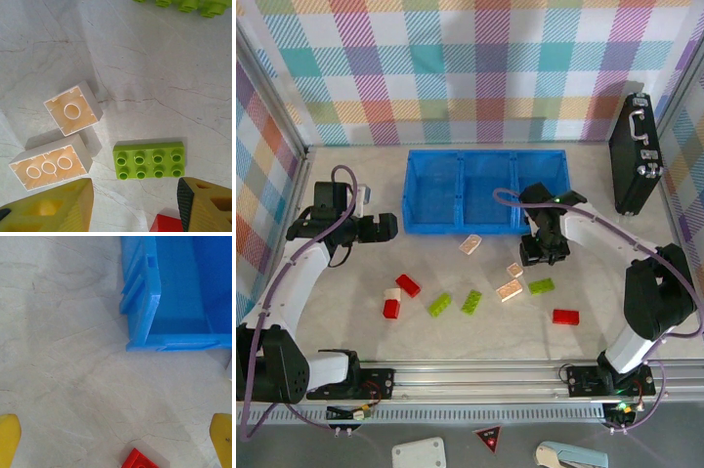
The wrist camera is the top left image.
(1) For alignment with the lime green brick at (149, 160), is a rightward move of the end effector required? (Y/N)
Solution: Y
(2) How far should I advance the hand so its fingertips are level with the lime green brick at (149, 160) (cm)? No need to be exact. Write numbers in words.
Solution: seven centimetres
